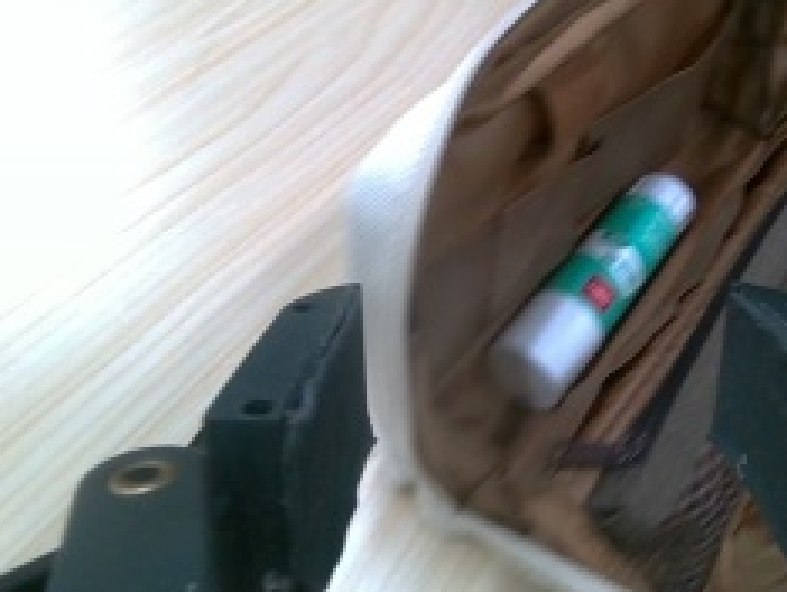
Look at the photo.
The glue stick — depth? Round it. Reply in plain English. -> The glue stick sits about 21 cm away.
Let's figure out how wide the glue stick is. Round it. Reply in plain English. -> Best guess: 2 cm.
